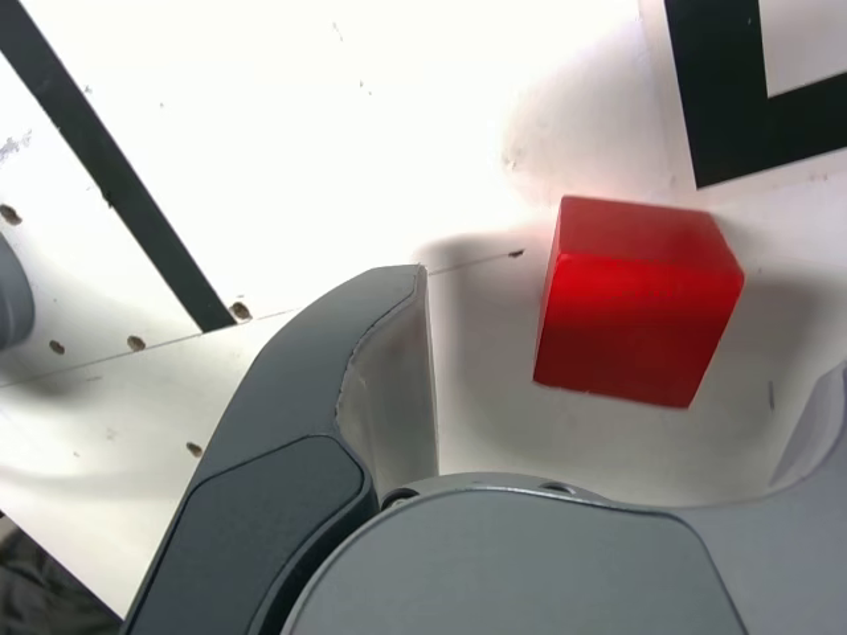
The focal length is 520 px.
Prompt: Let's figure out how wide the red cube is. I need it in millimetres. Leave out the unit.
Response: 40

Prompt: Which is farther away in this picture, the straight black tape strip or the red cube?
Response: straight black tape strip

